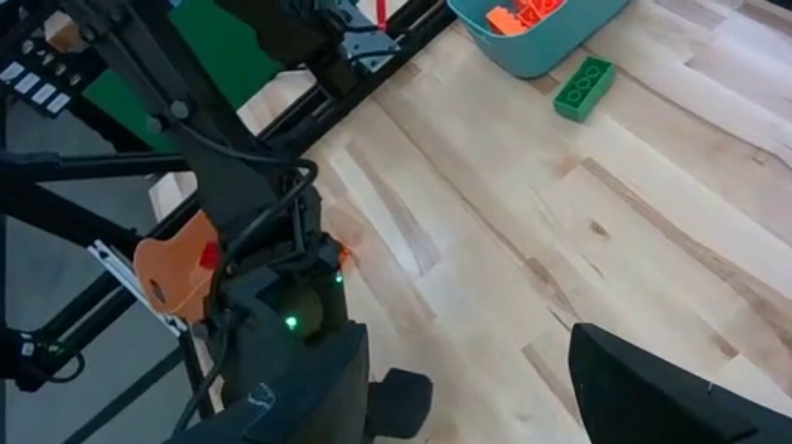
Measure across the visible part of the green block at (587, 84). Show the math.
Physical size ~ 7.3 cm
Edge pixels: (563, 115), (606, 62)
Size in pixels = sqrt((606 - 563)**2 + (115 - 62)**2) = 68 px
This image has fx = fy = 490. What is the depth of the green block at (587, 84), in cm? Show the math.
Distance = focal length * physical size / size in pixels = 490 * 7.3 / 68 = 52.6 cm
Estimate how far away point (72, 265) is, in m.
2.385
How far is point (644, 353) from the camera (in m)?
0.089
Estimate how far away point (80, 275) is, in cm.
231.7
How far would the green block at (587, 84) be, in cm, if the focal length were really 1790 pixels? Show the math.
Distance = focal length * physical size / size in pixels = 1790 * 7.3 / 68 = 192.2 cm
